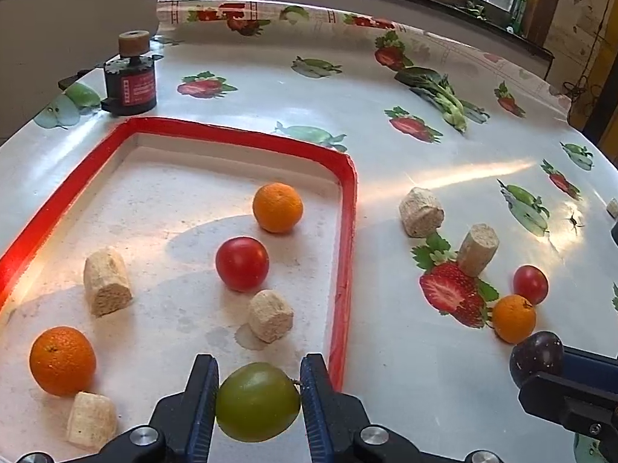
the depth move for the red tomato at (x=240, y=258) to reach the green fruit at (x=257, y=402), relative to the camera, is closer
The vertical direction in the picture that takes the red tomato at (x=240, y=258) to the green fruit at (x=257, y=402) is down.
For the red-rimmed tray at (x=183, y=177) to be centred across the width of the image, it must move to the right.
In image terms, the vertical direction the green fruit at (x=257, y=402) must move to reach the red-rimmed tray at (x=183, y=177) is up.
the depth move for the green fruit at (x=257, y=402) to reach the red-rimmed tray at (x=183, y=177), relative to the camera, is farther
